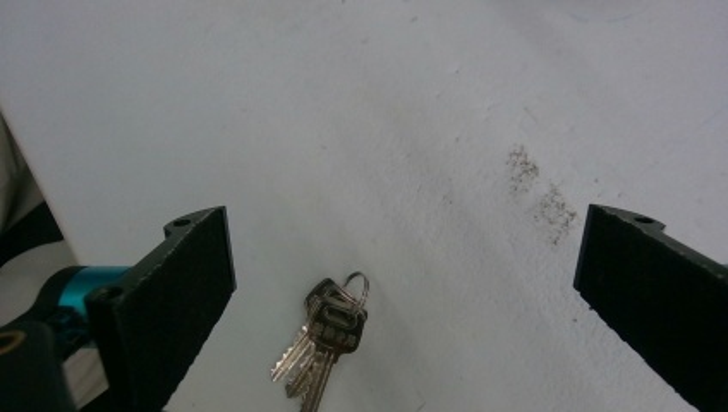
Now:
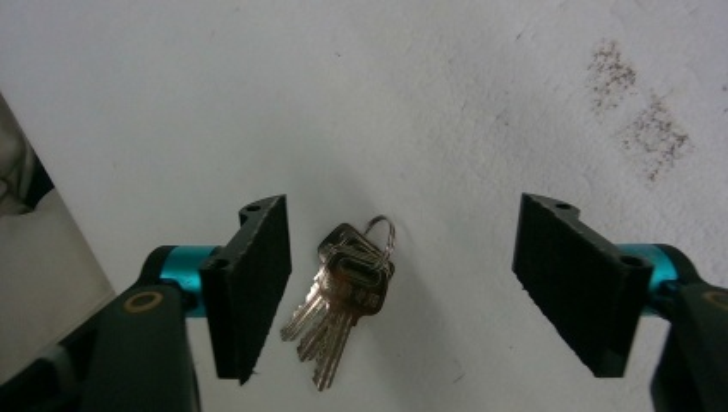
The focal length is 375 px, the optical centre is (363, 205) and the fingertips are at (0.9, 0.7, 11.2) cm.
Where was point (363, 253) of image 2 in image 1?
[343, 302]
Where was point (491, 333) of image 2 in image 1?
[446, 368]
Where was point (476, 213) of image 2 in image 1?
[430, 270]
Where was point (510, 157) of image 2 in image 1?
[454, 227]
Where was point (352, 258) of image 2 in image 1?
[334, 306]
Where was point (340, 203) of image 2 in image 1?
[323, 262]
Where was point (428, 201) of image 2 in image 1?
[394, 260]
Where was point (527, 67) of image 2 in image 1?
[464, 161]
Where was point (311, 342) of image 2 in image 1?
[298, 380]
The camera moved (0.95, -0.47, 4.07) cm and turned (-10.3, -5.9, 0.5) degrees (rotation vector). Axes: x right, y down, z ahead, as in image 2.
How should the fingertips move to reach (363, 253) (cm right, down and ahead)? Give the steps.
In image 1: (343, 302)
Lens distortion: small
Corrected for the turn = (343, 302) rotated by (10.3, 5.9, -0.5) degrees = (382, 232)
Shift in y = 232 − 253 = -21 px
Pixels from centre = 232 − 205 = 27 px
Depth = (focal length × move down − pixels from centre × move ahead) ÷ shift = (375 × (-0.47) − 27 × 4.07) ÷ (-21) = (-176.25 − 109.89) ÷ (-21) = -286.14 ÷ (-21) = 13.6 cm
Right of the camera = (x − centre x) × depth ÷ focal length = (363 − 363) × 13.6 ÷ 375 = 0.0 cm
Down from the camera = (y − centre y) × depth ÷ focal length = (253 − 205) × 13.6 ÷ 375 = 1.7 cm
Offset = (right, down, depth) − fingertips = (0.0, 1.7, 13.6) − (0.9, 0.7, 11.2) = (-0.9, 1.0, 2.4) cm
Is that point where the fingertips would close? no
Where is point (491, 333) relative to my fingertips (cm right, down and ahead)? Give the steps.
In image 1: (446, 368)
Lens distortion: small
Corrected for the turn = (446, 368) rotated by (10.3, 5.9, -0.5) degrees = (483, 295)
Shift in y = 295 − 333 = -38 px
Pixels from centre = 295 − 205 = 90 px
Depth = (focal length × move down − pixels from centre × move ahead) ÷ shift = (375 × (-0.47) − 90 × 4.07) ÷ (-38) = (-176.25 − 366.3) ÷ (-38) = -542.55 ÷ (-38) = 14.3 cm
Right of the camera = (x − centre x) × depth ÷ focal length = (491 − 363) × 14.3 ÷ 375 = 4.9 cm
Down from the camera = (y − centre y) × depth ÷ focal length = (333 − 205) × 14.3 ÷ 375 = 4.9 cm
Offset = (right, down, depth) − fingertips = (4.9, 4.9, 14.3) − (0.9, 0.7, 11.2) = (4.0, 4.2, 3.1) cm
Is that point where the fingertips would close? no
